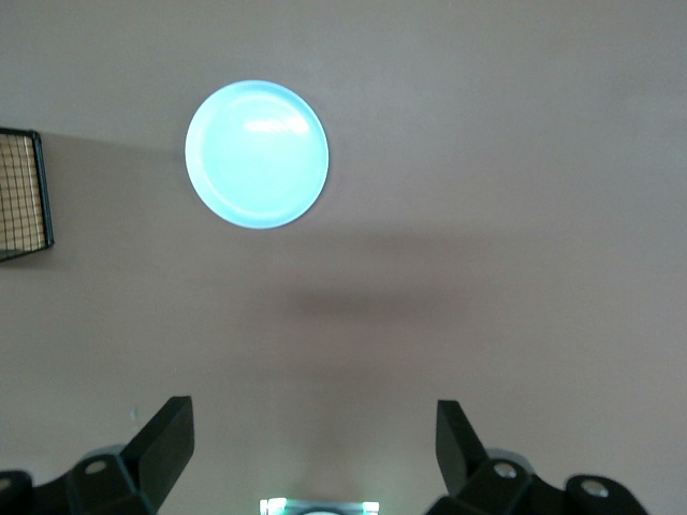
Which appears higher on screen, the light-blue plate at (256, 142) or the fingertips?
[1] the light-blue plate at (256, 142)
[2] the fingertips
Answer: [1]
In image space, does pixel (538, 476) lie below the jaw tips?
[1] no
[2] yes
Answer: [2]
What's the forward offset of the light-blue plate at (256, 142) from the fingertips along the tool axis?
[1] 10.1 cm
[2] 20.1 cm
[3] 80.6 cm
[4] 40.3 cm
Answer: [4]
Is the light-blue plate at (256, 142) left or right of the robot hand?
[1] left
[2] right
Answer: [1]
